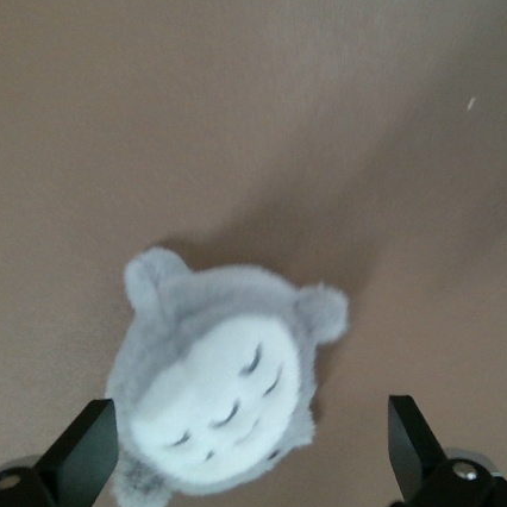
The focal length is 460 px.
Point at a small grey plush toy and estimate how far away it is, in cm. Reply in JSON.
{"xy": [211, 387], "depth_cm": 17.9}
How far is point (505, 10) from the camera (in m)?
0.21
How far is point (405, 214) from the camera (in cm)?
22.2
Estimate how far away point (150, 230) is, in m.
0.22
